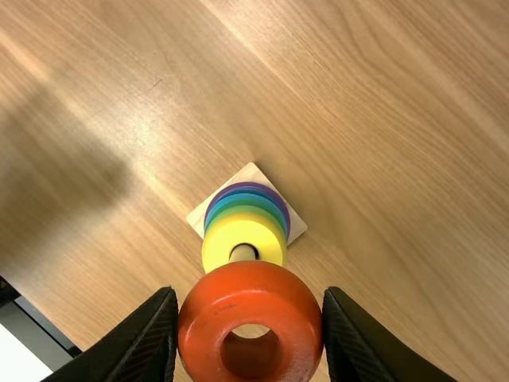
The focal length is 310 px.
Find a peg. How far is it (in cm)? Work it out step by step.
Location: (242, 253)
Edge pixels: (231, 253), (254, 251)
Size in the image = √((254 − 231)² + (253 − 251)²) = 23 px
Actual size ≈ 1.3 cm
Distance = focal length × actual size / size in the image = 310 × 1.3 / 23 = 17.5 cm
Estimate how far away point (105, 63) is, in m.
0.300
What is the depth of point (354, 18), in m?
0.299
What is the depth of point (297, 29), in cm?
29.9
